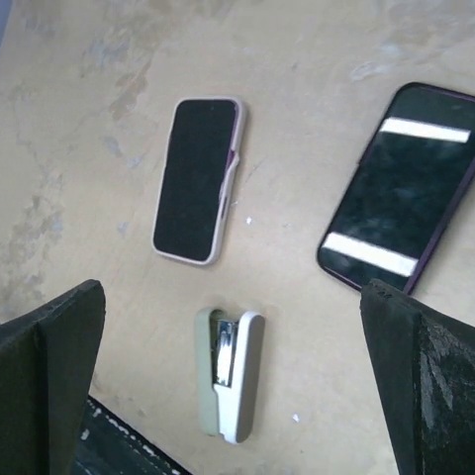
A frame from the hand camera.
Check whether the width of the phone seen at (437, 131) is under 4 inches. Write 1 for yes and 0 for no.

1

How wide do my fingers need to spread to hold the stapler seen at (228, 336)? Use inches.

Around 1.9 inches.

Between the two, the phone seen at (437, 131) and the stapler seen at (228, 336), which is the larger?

The phone.

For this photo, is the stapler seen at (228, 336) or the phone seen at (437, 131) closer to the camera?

The phone.

